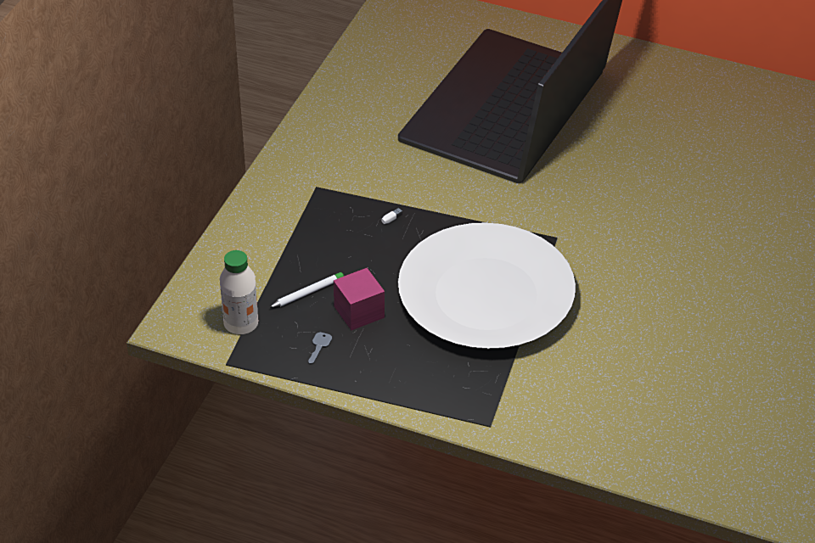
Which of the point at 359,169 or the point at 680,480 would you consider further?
the point at 359,169

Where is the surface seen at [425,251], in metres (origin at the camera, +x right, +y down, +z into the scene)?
(0.025, -0.028, 2.482)

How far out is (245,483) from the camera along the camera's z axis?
341.9cm

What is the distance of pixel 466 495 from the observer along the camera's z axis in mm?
3401

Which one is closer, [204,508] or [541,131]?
[541,131]

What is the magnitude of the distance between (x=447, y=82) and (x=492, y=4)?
0.231 metres

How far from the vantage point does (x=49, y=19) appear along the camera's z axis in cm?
255.8

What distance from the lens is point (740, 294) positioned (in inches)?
96.67

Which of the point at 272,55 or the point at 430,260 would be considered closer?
the point at 430,260

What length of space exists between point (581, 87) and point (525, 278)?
0.385m

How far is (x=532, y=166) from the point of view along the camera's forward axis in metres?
2.628

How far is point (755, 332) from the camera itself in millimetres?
2406

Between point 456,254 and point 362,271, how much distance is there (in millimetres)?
157

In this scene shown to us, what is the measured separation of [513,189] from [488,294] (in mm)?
225

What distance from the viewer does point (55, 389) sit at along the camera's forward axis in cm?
290.6

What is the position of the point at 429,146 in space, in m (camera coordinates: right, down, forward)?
(0.032, -0.185, 2.654)

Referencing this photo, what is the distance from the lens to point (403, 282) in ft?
7.985
